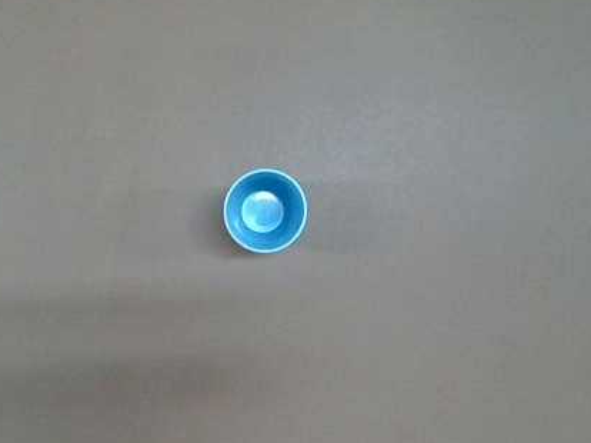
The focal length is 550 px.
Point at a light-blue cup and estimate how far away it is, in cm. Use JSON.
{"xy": [264, 205], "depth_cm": 61.7}
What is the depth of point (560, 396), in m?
0.639
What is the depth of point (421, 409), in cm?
64.7
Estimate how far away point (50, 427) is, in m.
0.667
